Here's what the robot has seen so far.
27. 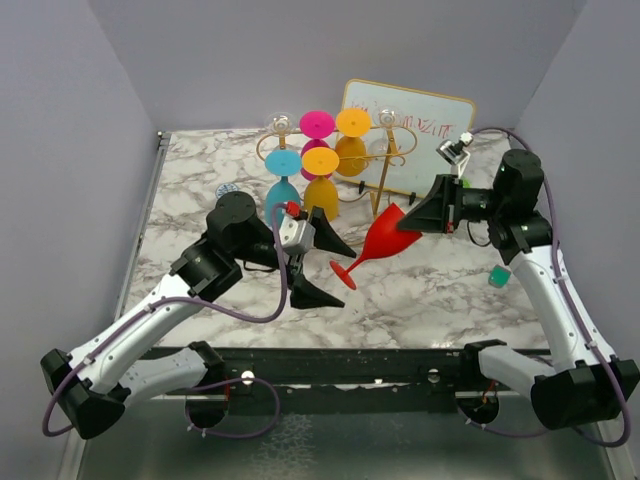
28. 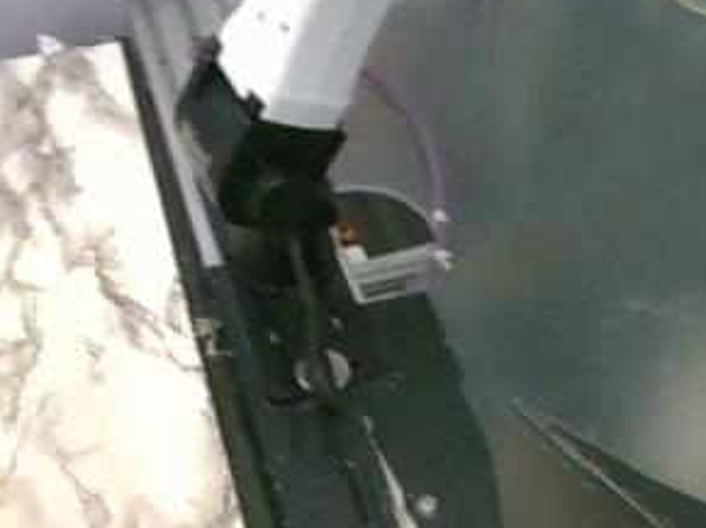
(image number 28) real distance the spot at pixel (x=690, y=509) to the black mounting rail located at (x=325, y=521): 41.4cm
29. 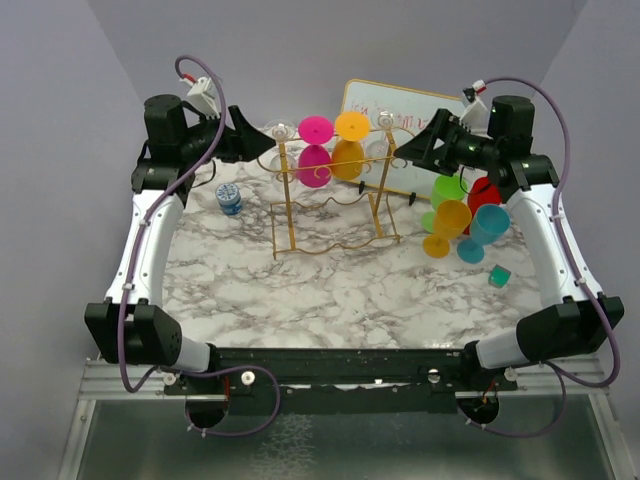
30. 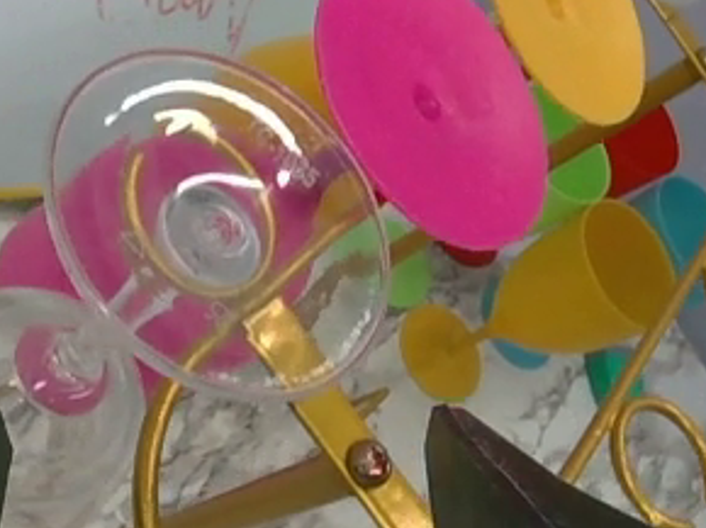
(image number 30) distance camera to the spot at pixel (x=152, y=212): 16.4cm
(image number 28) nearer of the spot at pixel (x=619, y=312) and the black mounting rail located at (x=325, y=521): the black mounting rail located at (x=325, y=521)
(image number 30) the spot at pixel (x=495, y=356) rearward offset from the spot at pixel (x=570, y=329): 15.3cm
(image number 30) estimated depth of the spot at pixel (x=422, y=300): 70.8cm
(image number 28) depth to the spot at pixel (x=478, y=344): 58.0cm
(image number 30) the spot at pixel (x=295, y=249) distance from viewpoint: 18.2cm
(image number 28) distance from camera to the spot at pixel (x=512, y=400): 55.6cm
